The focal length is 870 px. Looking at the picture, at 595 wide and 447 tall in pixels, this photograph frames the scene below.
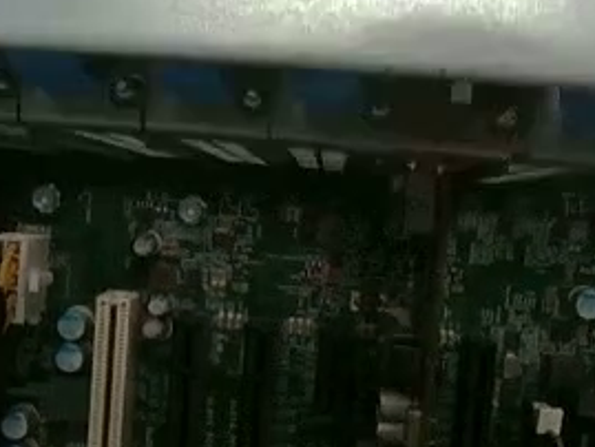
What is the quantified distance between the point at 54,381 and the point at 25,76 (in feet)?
0.43

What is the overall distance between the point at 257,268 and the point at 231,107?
114mm

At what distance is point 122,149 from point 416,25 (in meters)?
0.12

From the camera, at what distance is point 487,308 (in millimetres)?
247

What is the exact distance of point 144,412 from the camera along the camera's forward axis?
0.25m

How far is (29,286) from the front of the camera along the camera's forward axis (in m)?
0.23

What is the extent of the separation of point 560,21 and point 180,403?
0.18m

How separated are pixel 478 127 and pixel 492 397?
0.412ft

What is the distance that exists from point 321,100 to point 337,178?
11.3 centimetres

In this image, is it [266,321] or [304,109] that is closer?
[304,109]

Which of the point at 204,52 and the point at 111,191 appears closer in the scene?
the point at 204,52

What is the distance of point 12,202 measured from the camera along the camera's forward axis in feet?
0.83

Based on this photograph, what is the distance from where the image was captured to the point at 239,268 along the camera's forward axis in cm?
25.0

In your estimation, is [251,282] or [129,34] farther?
[251,282]

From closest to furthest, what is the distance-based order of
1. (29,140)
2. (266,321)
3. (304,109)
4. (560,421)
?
(304,109) < (29,140) < (560,421) < (266,321)

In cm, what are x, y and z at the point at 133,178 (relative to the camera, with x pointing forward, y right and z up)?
(25.1, -4.6, 1.3)

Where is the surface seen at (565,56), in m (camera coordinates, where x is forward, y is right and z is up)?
(0.098, 0.030, 0.019)

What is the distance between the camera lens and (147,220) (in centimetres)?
25.1

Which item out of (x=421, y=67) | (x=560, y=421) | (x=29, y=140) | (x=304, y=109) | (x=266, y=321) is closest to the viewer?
(x=421, y=67)

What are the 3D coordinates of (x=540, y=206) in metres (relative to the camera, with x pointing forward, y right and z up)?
(0.246, 0.069, 0.005)

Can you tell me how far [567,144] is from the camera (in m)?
0.14

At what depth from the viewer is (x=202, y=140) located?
154mm

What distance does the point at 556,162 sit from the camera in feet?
0.47
